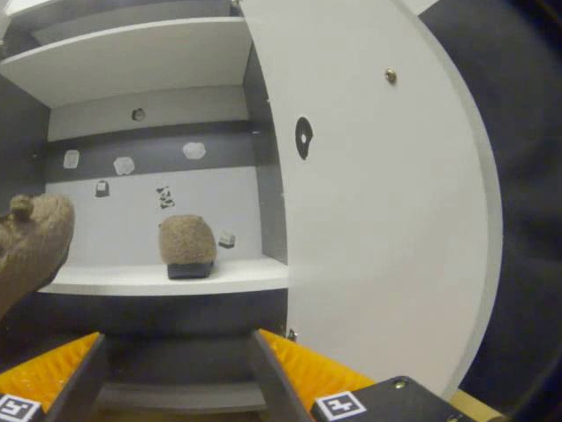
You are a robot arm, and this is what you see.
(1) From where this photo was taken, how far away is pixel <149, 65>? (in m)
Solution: 0.466 meters
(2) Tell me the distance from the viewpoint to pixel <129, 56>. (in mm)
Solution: 410 millimeters
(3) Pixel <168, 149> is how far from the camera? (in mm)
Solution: 575 millimeters
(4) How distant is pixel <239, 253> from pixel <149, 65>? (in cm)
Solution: 49.3 centimeters
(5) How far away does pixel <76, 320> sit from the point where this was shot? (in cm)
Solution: 46.1 centimeters
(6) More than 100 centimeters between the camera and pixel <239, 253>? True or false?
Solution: false
